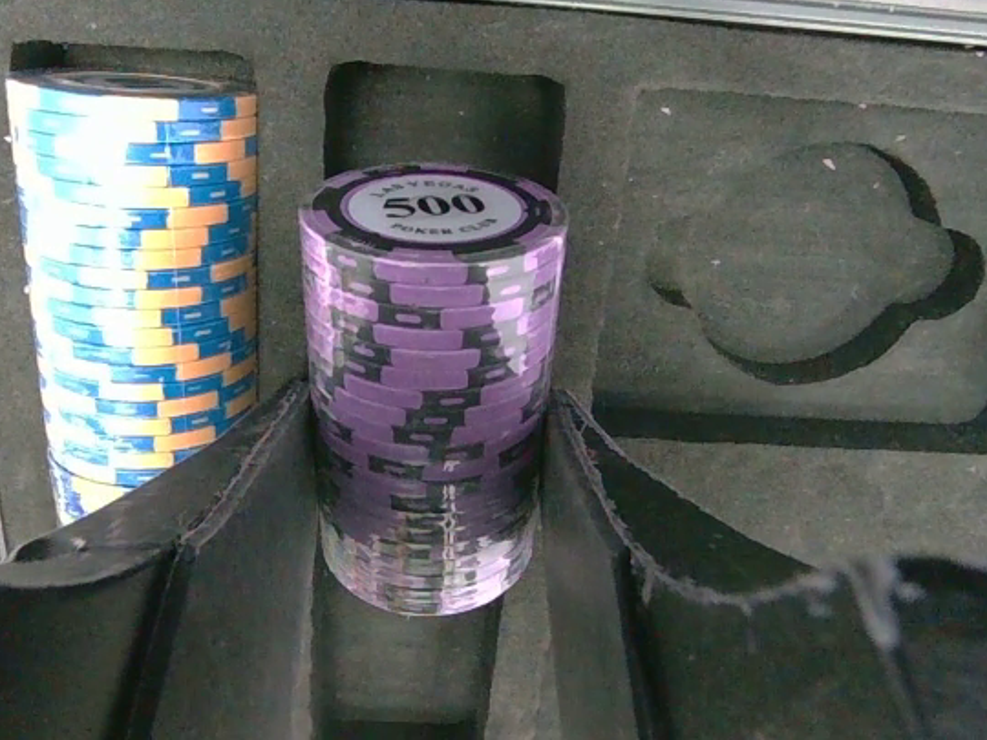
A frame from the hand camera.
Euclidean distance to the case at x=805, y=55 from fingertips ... 8.9 centimeters
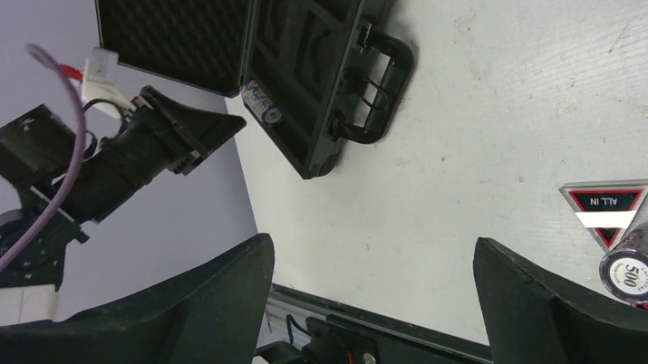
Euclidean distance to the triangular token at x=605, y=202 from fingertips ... 25.5 centimeters
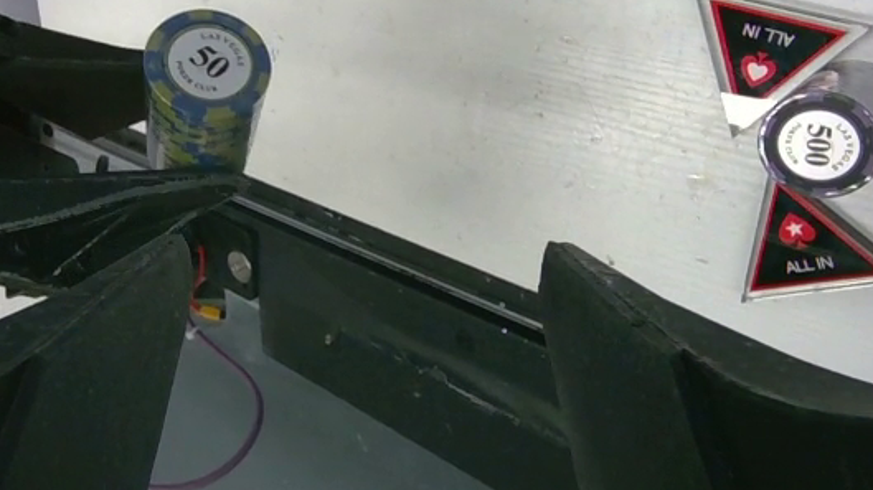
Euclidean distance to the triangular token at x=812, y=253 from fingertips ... 26.6 centimeters
